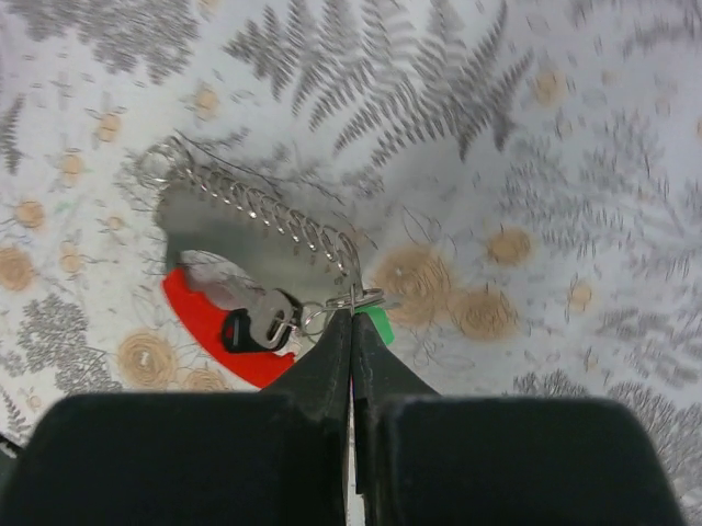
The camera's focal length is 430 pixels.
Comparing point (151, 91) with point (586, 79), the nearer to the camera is point (586, 79).
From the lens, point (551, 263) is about 22.1 cm away.
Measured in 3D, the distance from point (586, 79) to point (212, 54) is 19.1 cm.
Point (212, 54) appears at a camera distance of 22.9 cm.
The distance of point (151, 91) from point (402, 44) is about 13.9 cm.
